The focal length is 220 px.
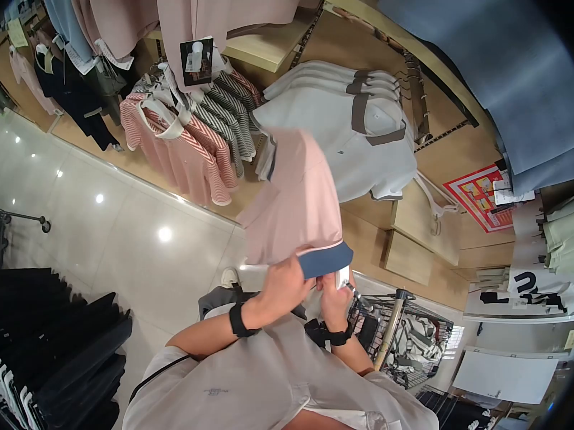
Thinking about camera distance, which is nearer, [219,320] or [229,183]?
[219,320]

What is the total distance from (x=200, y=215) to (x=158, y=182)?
0.35 metres

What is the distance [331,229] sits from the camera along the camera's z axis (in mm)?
346

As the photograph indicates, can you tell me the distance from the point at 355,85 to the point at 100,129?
1149 millimetres

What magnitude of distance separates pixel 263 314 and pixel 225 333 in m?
0.08

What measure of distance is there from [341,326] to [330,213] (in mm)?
221

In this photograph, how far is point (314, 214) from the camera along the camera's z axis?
35.9 centimetres

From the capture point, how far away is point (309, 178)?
0.35 metres

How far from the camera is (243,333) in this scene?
13.23 inches

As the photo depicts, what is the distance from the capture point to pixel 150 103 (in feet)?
1.52

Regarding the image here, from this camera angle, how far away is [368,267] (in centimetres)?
156.9

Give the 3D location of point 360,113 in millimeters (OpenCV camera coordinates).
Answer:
(194, -261, 504)

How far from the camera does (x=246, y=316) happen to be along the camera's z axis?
337 millimetres

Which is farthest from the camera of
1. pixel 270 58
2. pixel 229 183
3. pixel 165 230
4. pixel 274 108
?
pixel 165 230

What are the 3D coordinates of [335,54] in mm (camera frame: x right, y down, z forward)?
(152, -476, 517)

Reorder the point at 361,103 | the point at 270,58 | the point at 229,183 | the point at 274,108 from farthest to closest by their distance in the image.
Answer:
the point at 229,183 → the point at 274,108 → the point at 361,103 → the point at 270,58

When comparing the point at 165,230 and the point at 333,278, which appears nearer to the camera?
the point at 333,278

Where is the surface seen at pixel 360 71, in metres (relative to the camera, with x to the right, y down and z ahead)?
(0.222, -0.415, 0.517)

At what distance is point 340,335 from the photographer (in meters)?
0.38

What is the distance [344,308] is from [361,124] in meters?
0.46

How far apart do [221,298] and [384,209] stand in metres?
1.42

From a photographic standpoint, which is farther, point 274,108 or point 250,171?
point 250,171

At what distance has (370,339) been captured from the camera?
2.527ft
